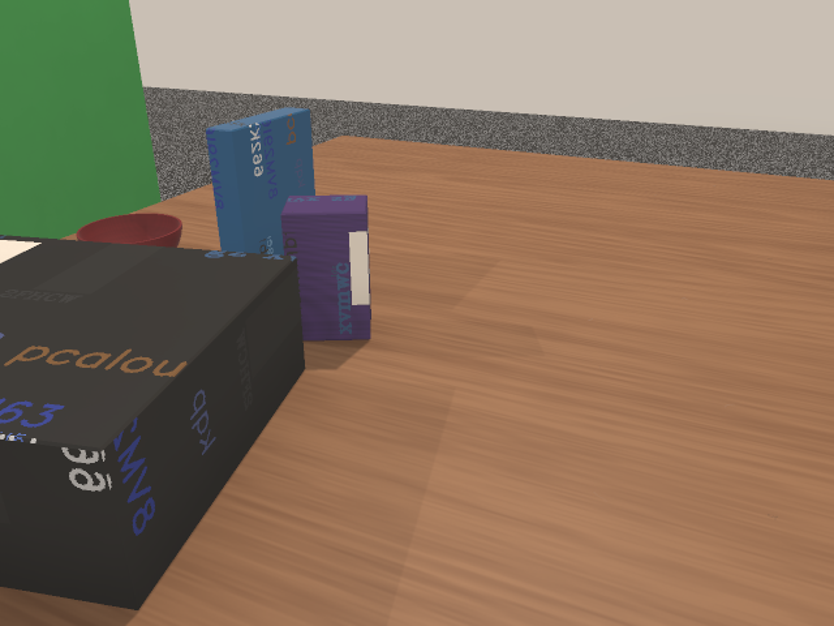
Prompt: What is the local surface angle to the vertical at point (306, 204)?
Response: About 90 degrees

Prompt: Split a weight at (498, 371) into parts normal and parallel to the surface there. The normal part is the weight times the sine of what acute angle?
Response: About 90 degrees

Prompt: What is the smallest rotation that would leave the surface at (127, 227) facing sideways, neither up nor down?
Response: About 20 degrees

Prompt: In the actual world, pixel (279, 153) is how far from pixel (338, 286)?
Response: About 118 millimeters

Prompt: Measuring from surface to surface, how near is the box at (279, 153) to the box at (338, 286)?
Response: About 44 millimeters

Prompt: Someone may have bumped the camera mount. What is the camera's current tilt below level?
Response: About 25 degrees

